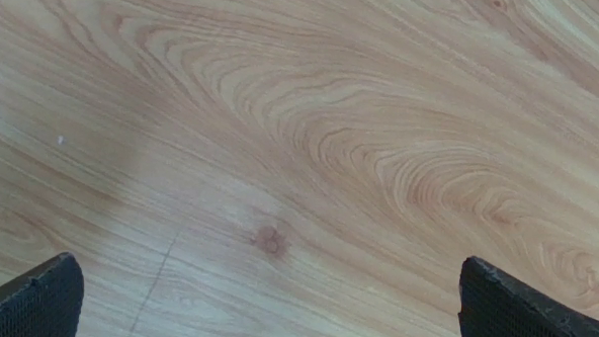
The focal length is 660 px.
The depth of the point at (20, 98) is 9.1 inches.
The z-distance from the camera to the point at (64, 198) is 9.4 inches.
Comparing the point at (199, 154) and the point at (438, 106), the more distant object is the point at (438, 106).
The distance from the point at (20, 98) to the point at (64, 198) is 1.5 inches.
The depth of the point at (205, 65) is 10.3 inches.
